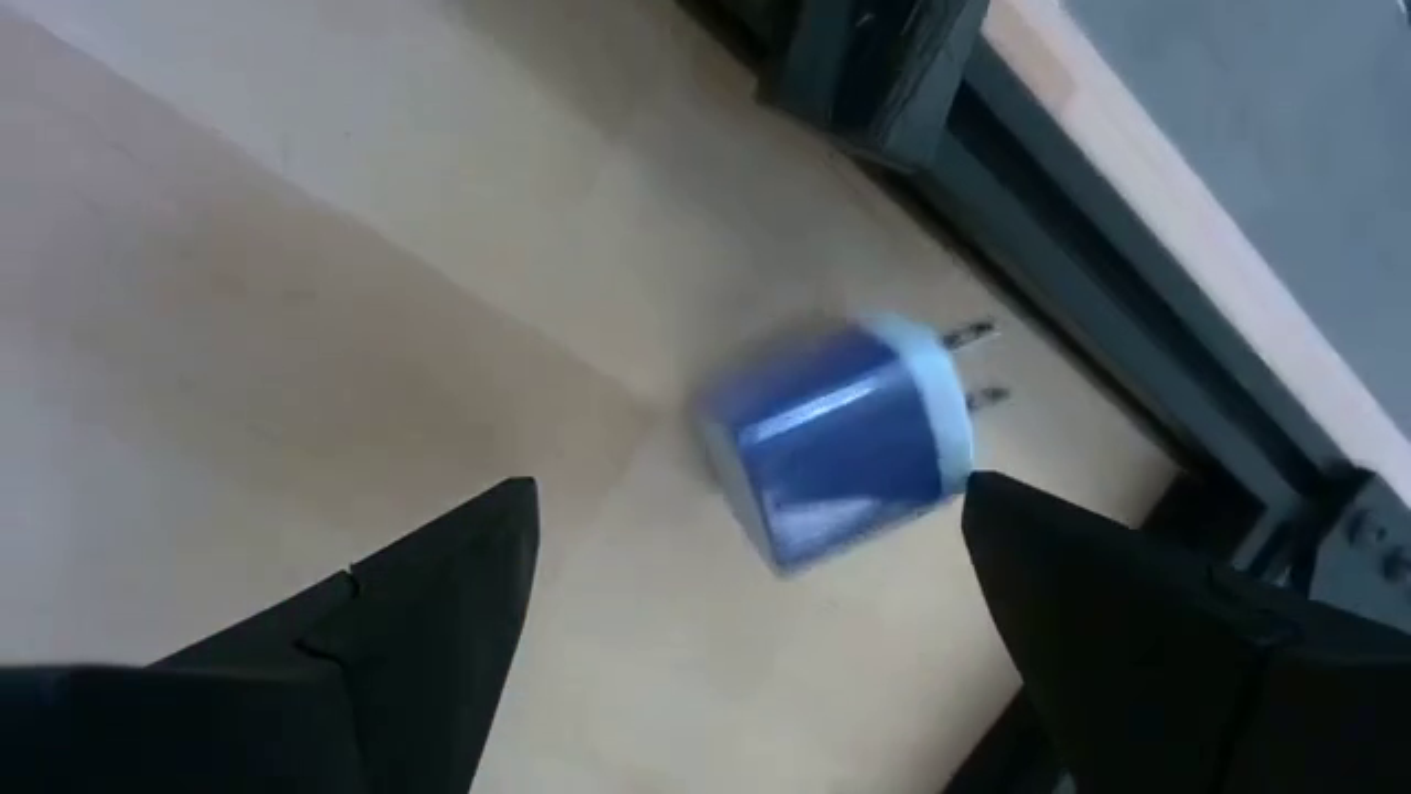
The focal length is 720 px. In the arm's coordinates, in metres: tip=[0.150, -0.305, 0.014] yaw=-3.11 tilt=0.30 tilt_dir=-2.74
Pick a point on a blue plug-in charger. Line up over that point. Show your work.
Blue plug-in charger: pixel (838, 437)
Spot straight below the gripper: (772, 514)
Offset right in the picture ≈ 0.008 m
Offset up in the picture ≈ 0.013 m
Picture right, in the arm's axes = (cos(yaw), sin(yaw)) = (cos(-3.11), sin(-3.11)) = (-1.000, -0.032)
Picture up, in the arm's axes = (-sin(yaw), cos(yaw)) = (0.032, -1.000)
Move = offset right × picture right + offset up × picture up = 0.008 × (-1.000, -0.032) + 0.013 × (0.032, -1.000) = (-0.008, -0.013) m
New position = tip + move = (0.150, -0.305) + (-0.008, -0.013) = (0.142, -0.318) m
Distance to move = √((-0.008)² + (-0.013)²) = 0.015 m
Already lined up (within 0.02 m)? 0.015 < 0.02, so yes
